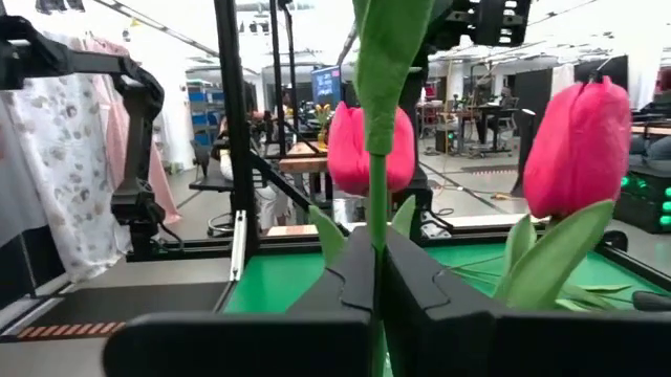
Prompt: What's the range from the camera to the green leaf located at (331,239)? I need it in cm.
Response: Measured from the camera, the green leaf located at (331,239) is 14.3cm away.

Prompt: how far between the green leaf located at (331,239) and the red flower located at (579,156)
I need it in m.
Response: Measured point to point, the green leaf located at (331,239) and the red flower located at (579,156) are 0.090m apart.

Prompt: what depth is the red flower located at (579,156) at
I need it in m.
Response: In camera coordinates, the red flower located at (579,156) has a depth of 0.098m.

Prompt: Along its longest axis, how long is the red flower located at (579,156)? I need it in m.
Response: Judging from the image, the red flower located at (579,156) is about 0.039m long.

